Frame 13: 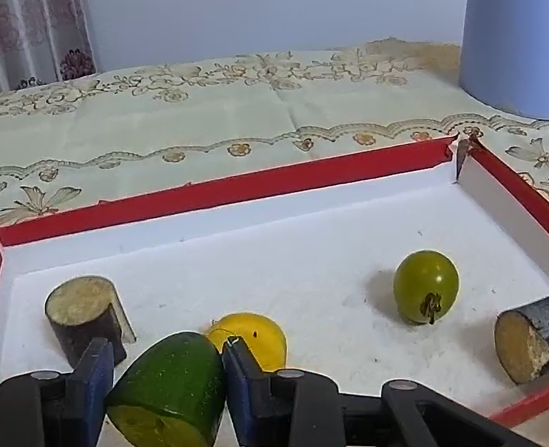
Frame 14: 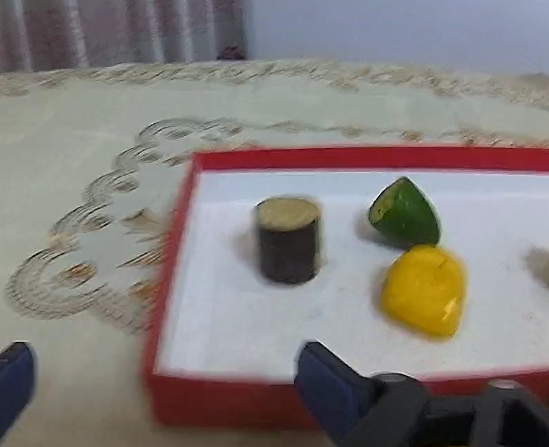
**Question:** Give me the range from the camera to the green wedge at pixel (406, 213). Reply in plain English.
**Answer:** The green wedge at pixel (406, 213) has a depth from the camera of 11 inches.

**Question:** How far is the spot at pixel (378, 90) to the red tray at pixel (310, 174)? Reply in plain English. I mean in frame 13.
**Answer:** The straight-line distance between the spot at pixel (378, 90) and the red tray at pixel (310, 174) is 9 inches.

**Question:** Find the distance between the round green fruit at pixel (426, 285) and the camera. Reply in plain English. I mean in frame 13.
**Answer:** The estimated depth of the round green fruit at pixel (426, 285) from the camera is 9 inches.

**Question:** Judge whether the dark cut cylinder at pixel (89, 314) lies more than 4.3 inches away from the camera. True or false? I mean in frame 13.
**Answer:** True

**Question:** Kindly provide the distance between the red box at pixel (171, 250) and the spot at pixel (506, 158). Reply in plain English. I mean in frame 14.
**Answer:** The spot at pixel (506, 158) lies at a distance from the red box at pixel (171, 250) of about 9 inches.

